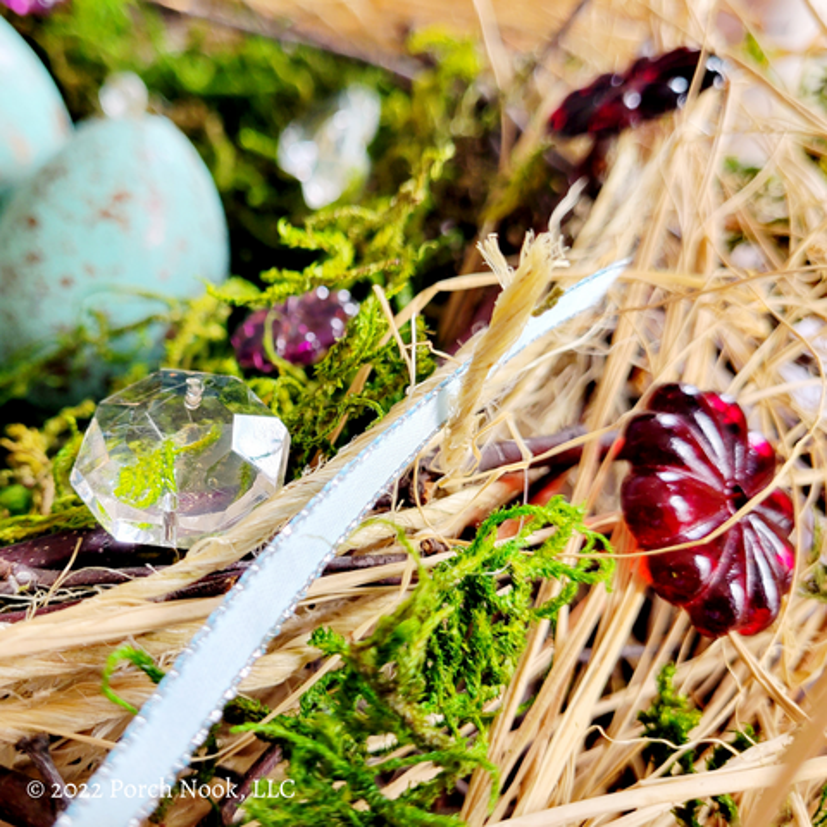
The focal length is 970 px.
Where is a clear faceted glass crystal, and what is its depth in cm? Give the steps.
Pixel: (180, 459)
Edges: (74, 488), (285, 428)
Size in the image = sqrt((285 - 74)^2 + (488 - 428)^2) = 219 px
Real size ≈ 1.3 cm
Distance = focal length * real size / size in the image = 970 * 1.3 / 219 = 5.8 cm
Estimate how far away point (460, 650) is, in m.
0.05
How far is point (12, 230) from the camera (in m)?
0.08
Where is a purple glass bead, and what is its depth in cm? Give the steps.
Pixel: (295, 329)
Edges: (236, 354), (355, 304)
Size in the image = sqrt((355 - 236)^2 + (354 - 304)^2) = 129 px
Real size ≈ 1.0 cm
Distance = focal length * real size / size in the image = 970 * 1.0 / 129 = 7.5 cm
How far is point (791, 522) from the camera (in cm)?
6.5
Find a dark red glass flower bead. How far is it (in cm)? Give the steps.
Pixel: (698, 502)
Edges: (667, 385), (746, 633)
Size in the image = sqrt((746 - 667)^2 + (633 - 385)^2) = 260 px
Real size ≈ 1.7 cm
Distance = focal length * real size / size in the image = 970 * 1.7 / 260 = 6.3 cm
